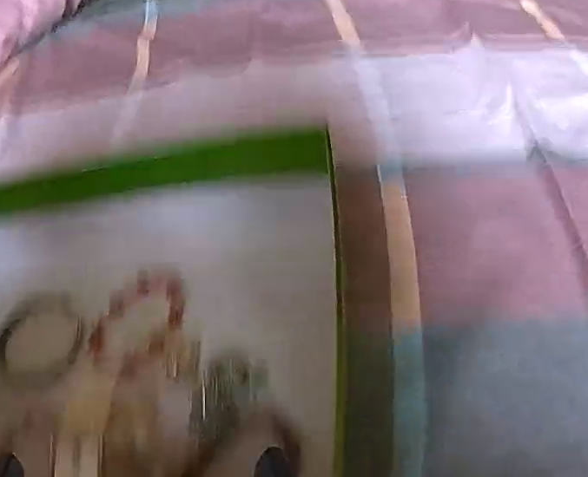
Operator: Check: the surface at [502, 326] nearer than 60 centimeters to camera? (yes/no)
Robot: Yes
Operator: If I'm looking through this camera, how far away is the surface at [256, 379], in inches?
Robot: Roughly 9.8 inches.
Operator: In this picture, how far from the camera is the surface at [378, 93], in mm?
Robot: Looks like 393 millimeters.
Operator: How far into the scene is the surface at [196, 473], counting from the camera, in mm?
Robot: Maybe 219 millimeters.
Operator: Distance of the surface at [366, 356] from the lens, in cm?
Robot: Approximately 25.0 centimeters.
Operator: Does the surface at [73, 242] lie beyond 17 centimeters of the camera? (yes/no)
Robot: Yes
